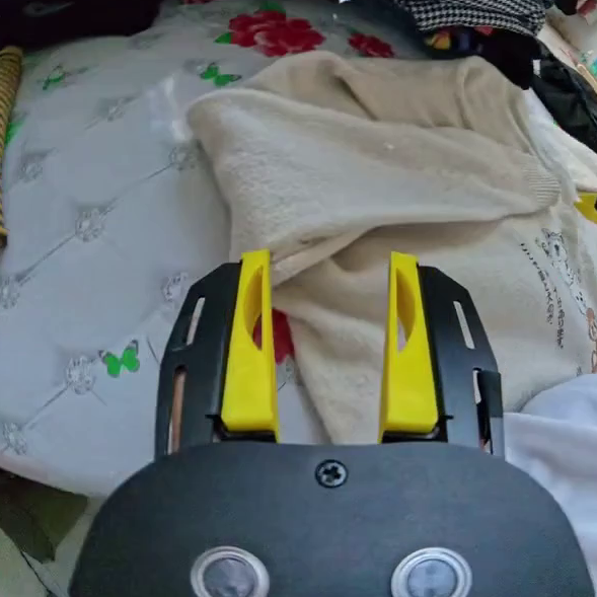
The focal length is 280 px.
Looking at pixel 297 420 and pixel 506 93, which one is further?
pixel 506 93

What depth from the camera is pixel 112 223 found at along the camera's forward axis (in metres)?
0.267

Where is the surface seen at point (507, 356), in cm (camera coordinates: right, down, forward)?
(25.9, 8.4, 29.8)

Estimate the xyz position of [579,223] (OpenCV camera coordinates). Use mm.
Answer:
(608, -138, 408)

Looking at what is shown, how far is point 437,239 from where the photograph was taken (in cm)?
30.1

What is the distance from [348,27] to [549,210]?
1.758ft

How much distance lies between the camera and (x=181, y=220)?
0.282 metres

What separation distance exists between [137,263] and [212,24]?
16.48 inches

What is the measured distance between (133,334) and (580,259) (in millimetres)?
748

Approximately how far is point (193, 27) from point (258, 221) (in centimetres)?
41.2

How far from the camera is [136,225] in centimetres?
27.2

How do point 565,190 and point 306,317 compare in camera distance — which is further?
point 565,190

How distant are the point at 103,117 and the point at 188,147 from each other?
0.457 feet

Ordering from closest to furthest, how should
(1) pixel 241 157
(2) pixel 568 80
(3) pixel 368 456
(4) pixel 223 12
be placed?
(3) pixel 368 456 → (1) pixel 241 157 → (4) pixel 223 12 → (2) pixel 568 80

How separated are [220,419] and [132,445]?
24.6cm

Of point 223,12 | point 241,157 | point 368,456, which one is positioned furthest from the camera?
point 223,12

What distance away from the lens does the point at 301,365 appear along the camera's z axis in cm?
27.6

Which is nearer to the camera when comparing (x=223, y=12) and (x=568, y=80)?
(x=223, y=12)

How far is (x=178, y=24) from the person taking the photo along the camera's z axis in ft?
1.032

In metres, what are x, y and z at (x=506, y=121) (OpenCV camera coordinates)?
(0.399, -0.334, 0.381)

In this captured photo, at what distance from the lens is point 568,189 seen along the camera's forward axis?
393 millimetres

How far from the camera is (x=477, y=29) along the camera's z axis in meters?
0.306

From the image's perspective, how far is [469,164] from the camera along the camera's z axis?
1.046 ft
